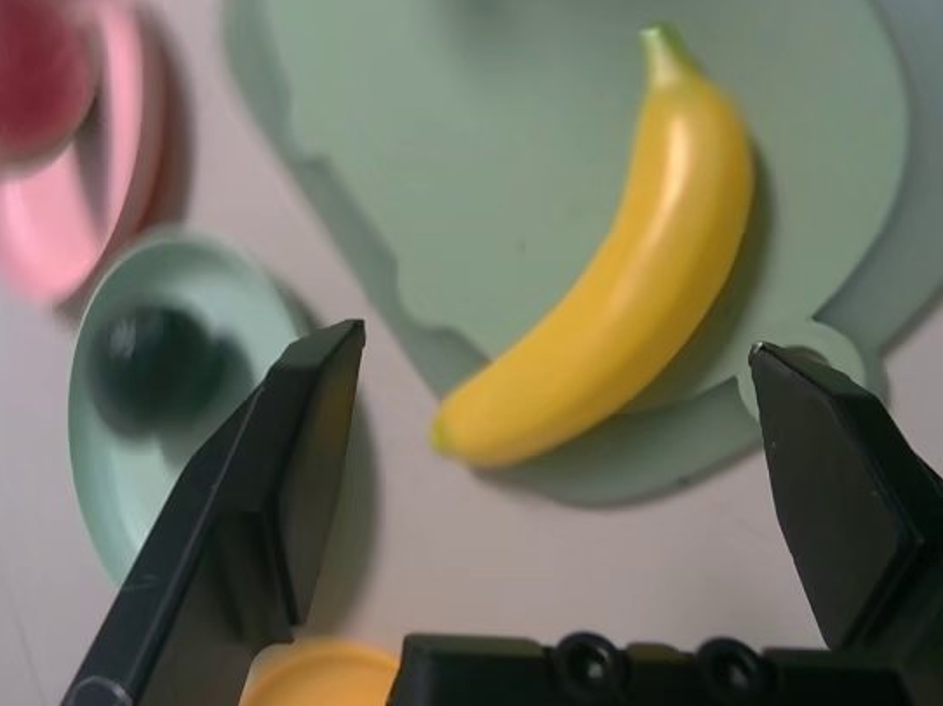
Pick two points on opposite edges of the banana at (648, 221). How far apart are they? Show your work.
Actual span: about 12.2 cm
Opposite edges: (520, 460), (718, 91)
Span in pixels = sqrt((718 - 520)^2 + (460 - 91)^2) = 419 px
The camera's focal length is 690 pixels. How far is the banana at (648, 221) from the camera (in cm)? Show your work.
Depth = focal length * actual span / span in pixels = 690 * 12.2 / 419 = 20.1 cm
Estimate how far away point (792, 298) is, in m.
0.19
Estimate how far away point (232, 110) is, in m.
0.33
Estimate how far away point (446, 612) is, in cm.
26.8
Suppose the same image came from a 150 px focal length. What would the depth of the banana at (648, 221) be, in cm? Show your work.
Depth = focal length * actual span / span in pixels = 150 * 12.2 / 419 = 4.4 cm
